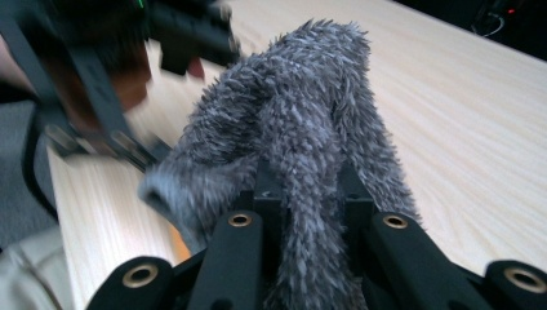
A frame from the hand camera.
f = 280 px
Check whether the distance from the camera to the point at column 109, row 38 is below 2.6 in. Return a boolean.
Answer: false
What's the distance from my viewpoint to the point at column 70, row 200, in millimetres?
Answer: 211 mm
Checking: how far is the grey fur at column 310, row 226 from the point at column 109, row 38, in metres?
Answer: 0.141 m
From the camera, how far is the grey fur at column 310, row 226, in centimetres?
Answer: 7.5 cm
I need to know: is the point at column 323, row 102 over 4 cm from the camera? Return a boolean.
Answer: true
